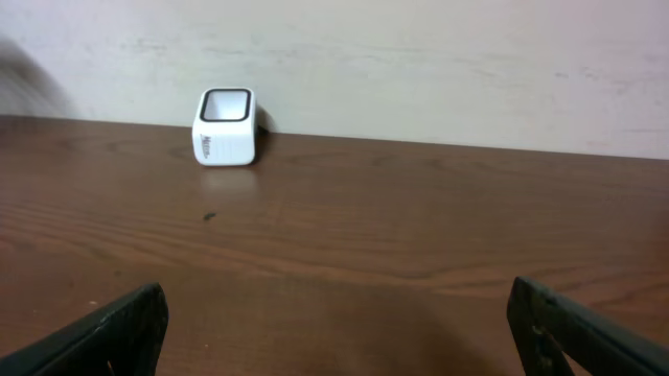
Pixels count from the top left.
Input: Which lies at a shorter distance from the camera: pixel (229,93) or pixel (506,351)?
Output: pixel (506,351)
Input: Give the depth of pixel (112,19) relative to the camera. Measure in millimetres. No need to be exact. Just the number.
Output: 554
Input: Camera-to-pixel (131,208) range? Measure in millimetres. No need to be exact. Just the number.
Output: 409
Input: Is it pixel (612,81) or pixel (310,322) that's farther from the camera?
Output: pixel (612,81)
